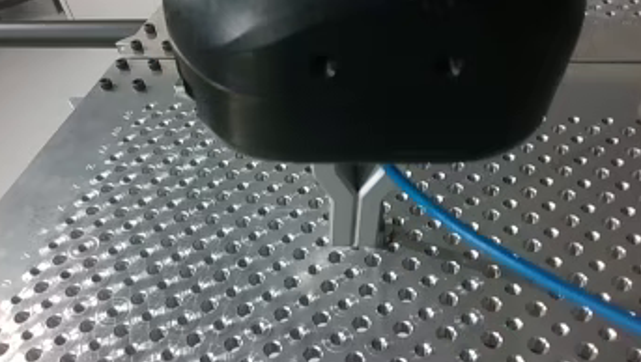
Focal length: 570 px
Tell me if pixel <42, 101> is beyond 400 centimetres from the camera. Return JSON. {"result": false}
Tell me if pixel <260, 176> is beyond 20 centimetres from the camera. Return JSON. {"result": true}
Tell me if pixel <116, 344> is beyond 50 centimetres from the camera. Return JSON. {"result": false}
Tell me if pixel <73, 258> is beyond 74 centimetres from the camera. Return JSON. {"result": false}
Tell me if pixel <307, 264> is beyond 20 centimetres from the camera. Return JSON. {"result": true}
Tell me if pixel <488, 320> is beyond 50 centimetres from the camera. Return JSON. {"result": false}
